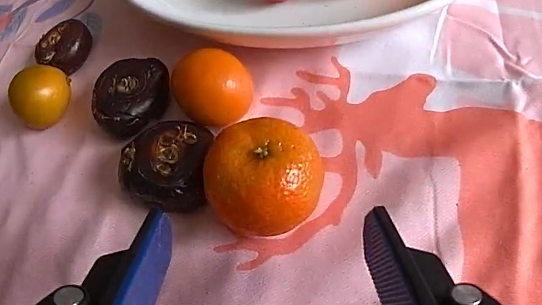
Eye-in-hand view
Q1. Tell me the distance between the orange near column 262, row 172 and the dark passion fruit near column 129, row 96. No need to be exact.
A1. 87 mm

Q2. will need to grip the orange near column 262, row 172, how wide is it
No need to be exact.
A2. 44 mm

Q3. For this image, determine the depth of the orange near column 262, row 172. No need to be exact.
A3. 140 mm

